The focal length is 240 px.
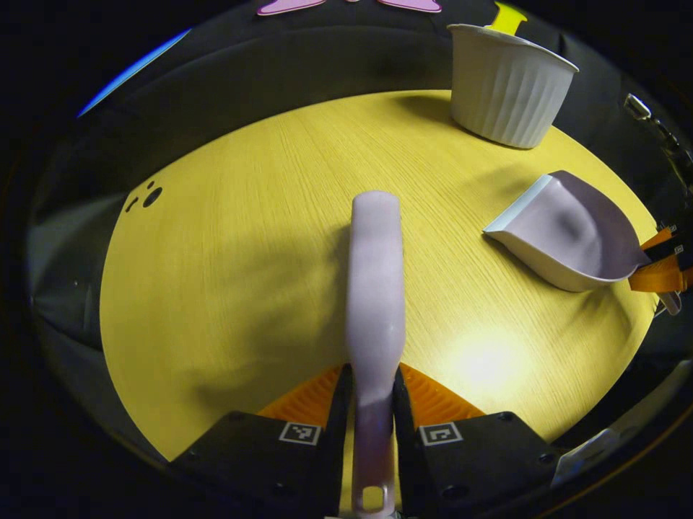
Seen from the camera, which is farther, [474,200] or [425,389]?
[474,200]

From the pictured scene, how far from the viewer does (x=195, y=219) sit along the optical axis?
10.99 inches

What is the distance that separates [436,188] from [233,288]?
26.1 cm

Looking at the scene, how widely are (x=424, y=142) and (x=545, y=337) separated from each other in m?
0.34

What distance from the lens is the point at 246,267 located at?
228mm

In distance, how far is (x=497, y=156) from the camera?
27.4cm

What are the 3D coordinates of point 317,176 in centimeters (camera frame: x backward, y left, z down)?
(-28.1, 3.9, -12.3)

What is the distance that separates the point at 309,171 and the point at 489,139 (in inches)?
12.45

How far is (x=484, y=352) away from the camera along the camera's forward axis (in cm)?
15.8

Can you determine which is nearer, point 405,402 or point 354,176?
point 405,402

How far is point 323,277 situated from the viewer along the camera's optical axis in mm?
212

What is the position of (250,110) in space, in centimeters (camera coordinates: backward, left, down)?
(-34.8, 20.4, -34.3)

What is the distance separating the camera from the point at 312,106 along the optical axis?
40.2 centimetres

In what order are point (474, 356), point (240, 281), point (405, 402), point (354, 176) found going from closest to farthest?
point (405, 402) → point (474, 356) → point (240, 281) → point (354, 176)

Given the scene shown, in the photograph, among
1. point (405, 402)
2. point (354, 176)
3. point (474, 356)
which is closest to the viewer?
point (405, 402)

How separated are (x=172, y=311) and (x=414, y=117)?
51.3 centimetres

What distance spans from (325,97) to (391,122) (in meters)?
0.18

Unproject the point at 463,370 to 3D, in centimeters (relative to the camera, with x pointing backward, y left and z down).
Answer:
(-15.4, -9.6, 10.7)

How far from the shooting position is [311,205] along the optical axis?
25.7 centimetres

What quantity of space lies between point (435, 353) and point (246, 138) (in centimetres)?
49.6

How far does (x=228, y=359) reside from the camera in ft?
0.60

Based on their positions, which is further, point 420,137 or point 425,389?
point 420,137

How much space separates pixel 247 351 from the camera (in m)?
0.19
